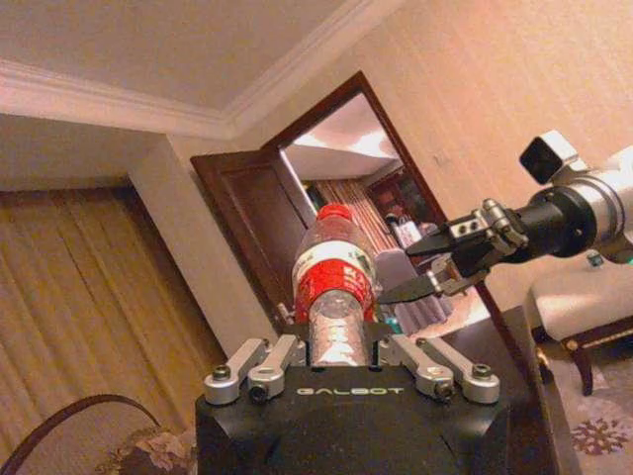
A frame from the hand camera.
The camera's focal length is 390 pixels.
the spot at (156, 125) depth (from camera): 2.22 m.
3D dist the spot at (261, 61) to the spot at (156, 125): 0.76 m.
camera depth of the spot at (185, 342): 2.54 m.
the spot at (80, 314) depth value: 2.12 m.
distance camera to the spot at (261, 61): 2.42 m.
